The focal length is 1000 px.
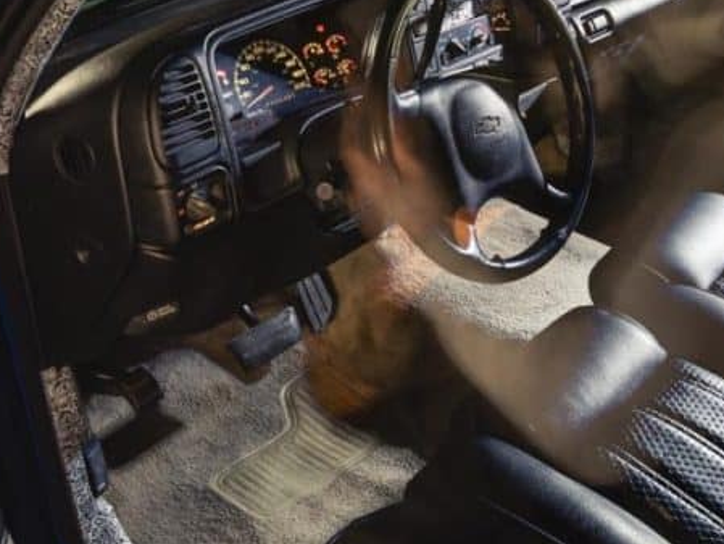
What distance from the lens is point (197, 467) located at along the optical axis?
7.82 feet

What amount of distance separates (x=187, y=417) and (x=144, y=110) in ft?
3.25

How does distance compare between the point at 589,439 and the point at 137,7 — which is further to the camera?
the point at 137,7

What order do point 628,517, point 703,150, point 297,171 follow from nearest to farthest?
point 628,517, point 297,171, point 703,150

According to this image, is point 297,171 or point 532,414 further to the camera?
point 297,171

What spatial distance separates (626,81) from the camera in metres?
3.42

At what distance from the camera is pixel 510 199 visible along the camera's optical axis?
221cm

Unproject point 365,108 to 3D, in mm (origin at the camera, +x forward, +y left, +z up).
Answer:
(1795, -6, 295)

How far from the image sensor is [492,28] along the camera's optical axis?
2.56 meters

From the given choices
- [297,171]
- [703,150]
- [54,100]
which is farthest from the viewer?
[703,150]

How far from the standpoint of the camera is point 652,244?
220cm

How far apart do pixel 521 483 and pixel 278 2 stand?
1064 mm

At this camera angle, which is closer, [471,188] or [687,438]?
[687,438]

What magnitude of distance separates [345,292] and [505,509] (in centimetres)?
139

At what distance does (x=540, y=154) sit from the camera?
10.5ft

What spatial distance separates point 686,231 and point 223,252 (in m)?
1.02

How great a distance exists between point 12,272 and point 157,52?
58 centimetres

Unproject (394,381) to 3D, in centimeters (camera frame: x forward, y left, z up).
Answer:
(262, -8, -28)

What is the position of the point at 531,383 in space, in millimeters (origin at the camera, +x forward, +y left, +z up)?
(1730, -289, -189)

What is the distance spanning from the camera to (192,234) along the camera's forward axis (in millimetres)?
1933

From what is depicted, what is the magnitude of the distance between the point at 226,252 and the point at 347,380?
2.21ft

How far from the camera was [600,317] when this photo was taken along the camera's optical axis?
1.83m

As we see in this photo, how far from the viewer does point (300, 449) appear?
2.44 m
